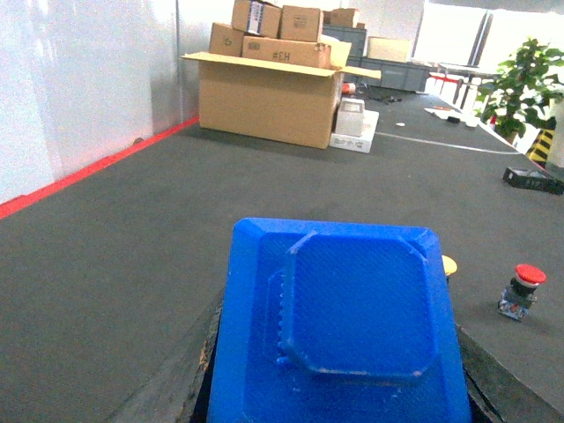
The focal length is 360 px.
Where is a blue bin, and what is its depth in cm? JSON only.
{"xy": [337, 332], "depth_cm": 6.4}
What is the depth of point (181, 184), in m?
0.851
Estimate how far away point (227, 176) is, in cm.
91.9
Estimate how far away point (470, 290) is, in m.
0.585
